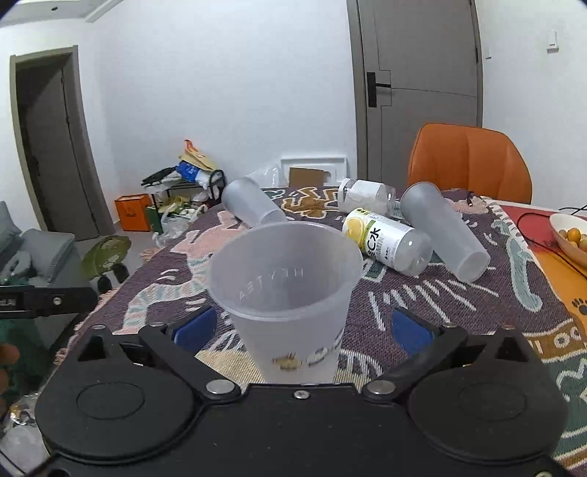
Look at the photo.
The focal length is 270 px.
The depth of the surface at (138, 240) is 217.8 cm.
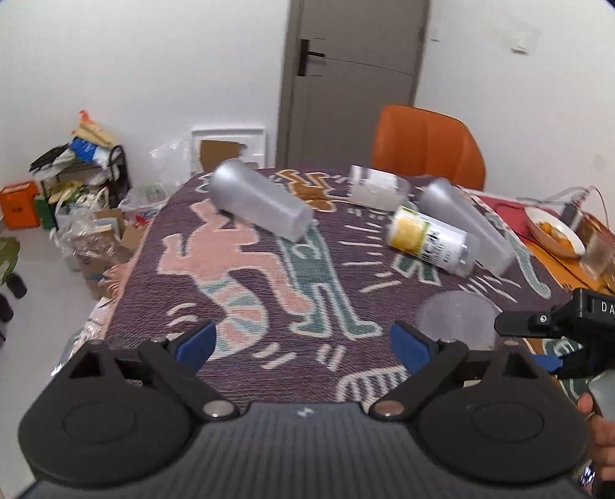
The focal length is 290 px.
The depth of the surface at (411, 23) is 134.3 cm.
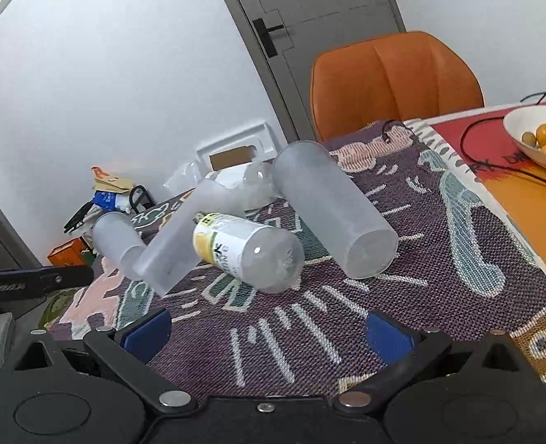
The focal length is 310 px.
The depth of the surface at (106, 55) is 148.1 cm.
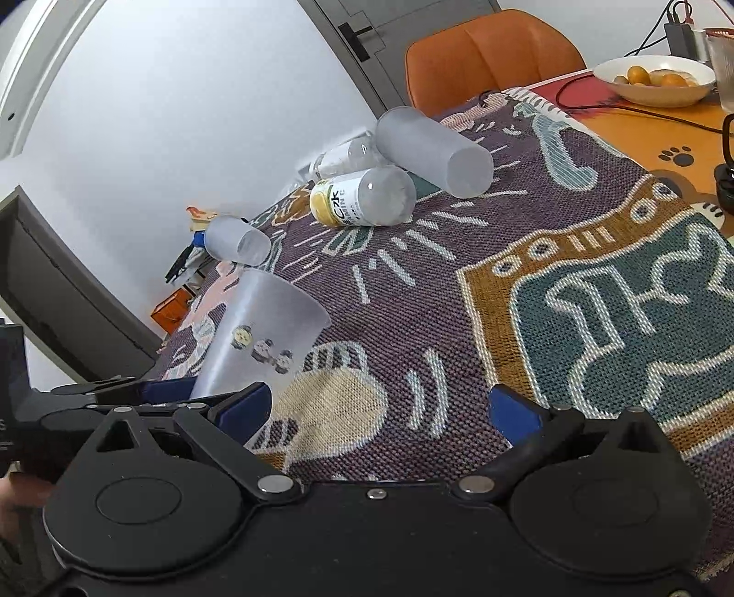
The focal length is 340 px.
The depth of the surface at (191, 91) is 145.0 cm.
